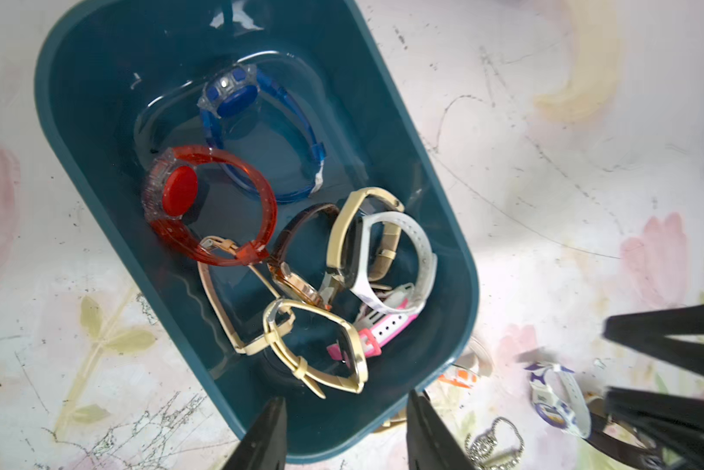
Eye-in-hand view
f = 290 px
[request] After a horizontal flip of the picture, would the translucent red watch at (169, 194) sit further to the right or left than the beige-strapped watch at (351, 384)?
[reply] right
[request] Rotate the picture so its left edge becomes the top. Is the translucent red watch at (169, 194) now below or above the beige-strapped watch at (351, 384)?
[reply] above
